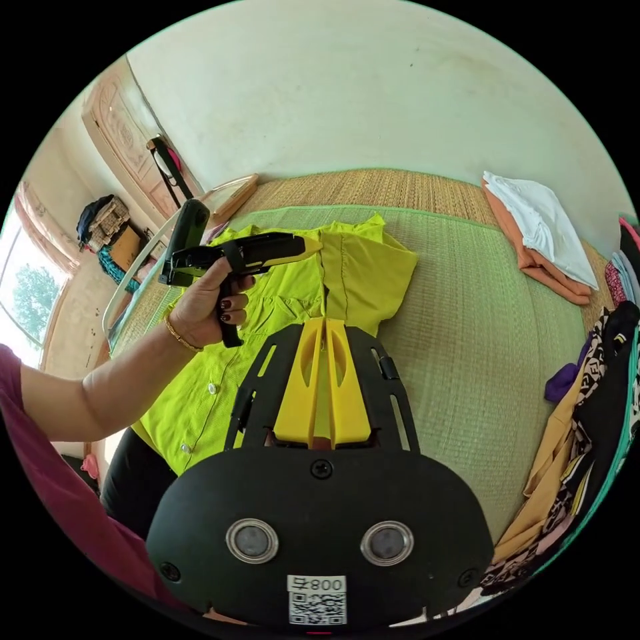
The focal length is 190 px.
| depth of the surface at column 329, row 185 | 50.4cm |
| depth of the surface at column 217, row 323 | 20.0cm |
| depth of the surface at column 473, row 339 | 22.3cm |
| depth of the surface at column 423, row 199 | 38.0cm |
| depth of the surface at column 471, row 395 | 19.2cm |
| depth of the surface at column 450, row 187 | 38.6cm |
